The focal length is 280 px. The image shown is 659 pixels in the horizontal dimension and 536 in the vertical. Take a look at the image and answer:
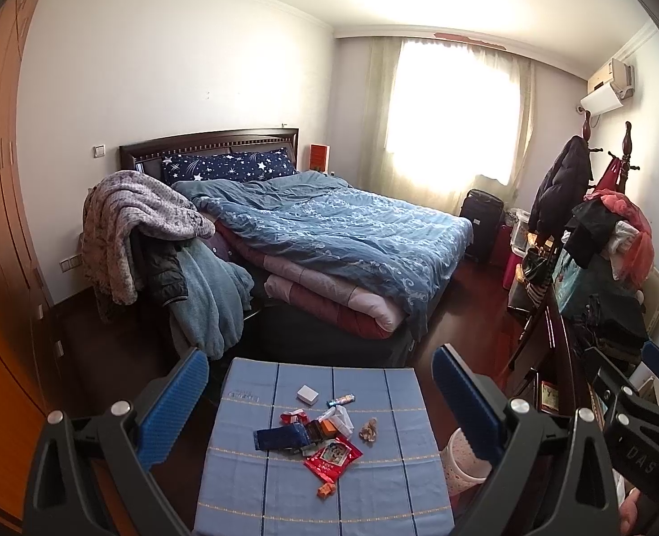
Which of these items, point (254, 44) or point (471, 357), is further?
point (254, 44)

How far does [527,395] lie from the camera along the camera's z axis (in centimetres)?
95.4

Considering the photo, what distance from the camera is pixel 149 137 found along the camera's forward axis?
1627 mm

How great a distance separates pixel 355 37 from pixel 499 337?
371.6 centimetres

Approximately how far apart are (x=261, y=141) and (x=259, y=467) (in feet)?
9.077

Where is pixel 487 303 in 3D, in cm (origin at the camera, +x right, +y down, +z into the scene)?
(137.1, 30.6, 210.0)

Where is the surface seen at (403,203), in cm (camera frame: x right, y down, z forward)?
(63.2, -55.1, 226.5)

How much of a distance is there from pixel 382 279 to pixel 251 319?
583 millimetres

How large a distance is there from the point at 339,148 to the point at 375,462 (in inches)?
141.19

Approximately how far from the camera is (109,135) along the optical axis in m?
1.328

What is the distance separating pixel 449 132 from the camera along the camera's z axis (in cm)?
264.1

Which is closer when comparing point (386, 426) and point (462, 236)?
point (386, 426)

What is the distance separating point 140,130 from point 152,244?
156.6 centimetres

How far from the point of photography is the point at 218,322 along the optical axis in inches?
33.81

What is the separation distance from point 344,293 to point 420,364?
884mm

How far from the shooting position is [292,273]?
1034mm

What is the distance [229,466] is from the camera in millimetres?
492

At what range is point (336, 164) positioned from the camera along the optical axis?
3.573 meters

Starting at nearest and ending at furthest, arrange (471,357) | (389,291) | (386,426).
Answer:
(386,426), (389,291), (471,357)

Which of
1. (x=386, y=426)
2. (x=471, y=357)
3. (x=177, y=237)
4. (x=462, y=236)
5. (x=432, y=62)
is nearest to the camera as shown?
(x=386, y=426)

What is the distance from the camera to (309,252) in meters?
1.006

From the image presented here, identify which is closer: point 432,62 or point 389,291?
point 389,291

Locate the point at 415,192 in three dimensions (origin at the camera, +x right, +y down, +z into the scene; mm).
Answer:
(1043, -916, 3154)
